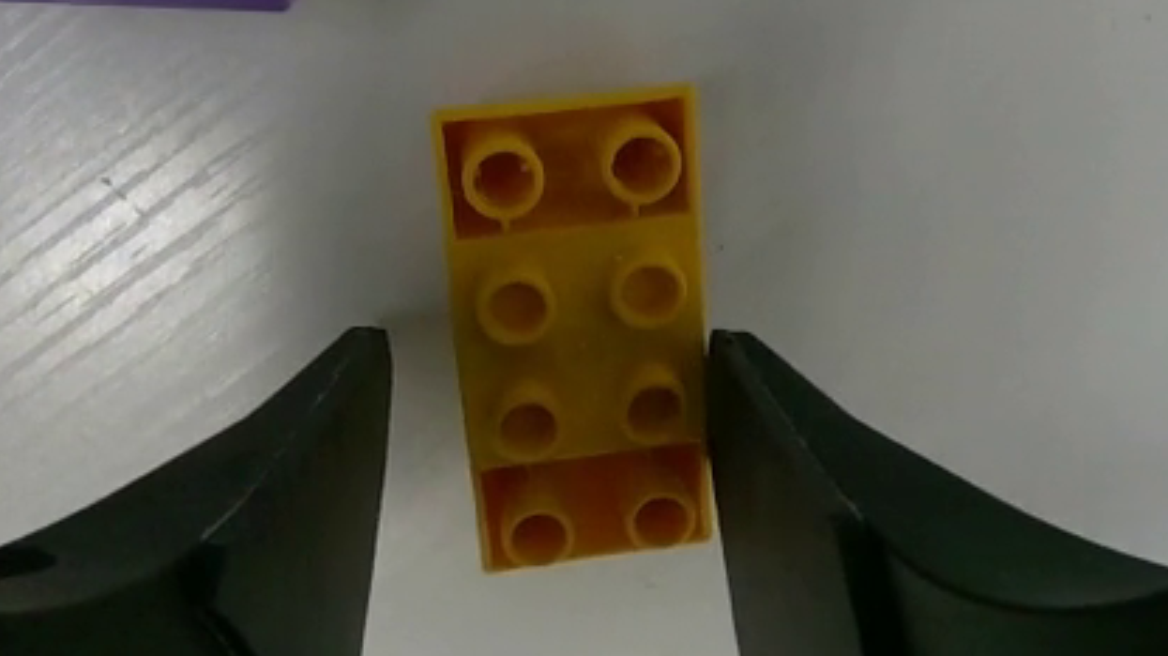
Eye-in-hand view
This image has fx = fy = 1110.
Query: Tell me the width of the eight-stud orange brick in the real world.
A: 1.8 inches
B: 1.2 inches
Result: B
